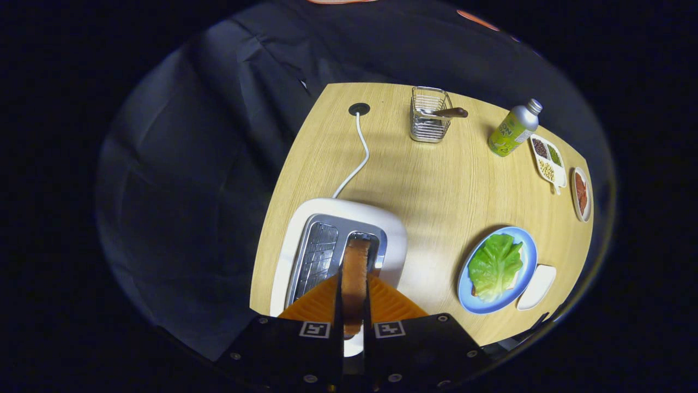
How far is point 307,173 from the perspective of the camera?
0.41m

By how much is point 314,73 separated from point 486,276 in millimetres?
981

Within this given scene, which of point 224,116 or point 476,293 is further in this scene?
point 224,116

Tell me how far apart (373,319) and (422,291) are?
27.5 cm

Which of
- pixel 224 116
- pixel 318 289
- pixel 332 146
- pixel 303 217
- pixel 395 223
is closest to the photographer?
pixel 318 289

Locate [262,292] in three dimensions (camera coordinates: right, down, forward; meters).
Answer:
(-0.237, 0.265, 0.368)

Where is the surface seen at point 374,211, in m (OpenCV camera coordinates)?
(0.022, 0.009, 0.179)

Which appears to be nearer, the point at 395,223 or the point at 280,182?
the point at 395,223

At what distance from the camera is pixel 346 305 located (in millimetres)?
98

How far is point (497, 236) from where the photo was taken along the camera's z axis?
0.836ft

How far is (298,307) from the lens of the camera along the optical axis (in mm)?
87

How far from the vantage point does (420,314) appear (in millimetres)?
78

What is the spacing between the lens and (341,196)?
37.7 centimetres

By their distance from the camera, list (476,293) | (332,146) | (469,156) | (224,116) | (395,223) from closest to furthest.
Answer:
(395,223), (476,293), (469,156), (332,146), (224,116)

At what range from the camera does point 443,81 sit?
1.362 feet

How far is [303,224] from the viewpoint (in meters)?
0.20

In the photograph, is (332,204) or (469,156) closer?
(332,204)

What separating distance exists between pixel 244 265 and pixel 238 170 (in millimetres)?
469

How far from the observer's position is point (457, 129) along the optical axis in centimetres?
35.0

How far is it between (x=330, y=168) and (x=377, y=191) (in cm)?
12.8

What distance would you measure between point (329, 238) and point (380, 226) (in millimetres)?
59

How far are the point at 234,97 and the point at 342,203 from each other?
0.73 meters

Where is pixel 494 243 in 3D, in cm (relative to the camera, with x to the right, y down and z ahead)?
(26.7, 8.7, 25.1)
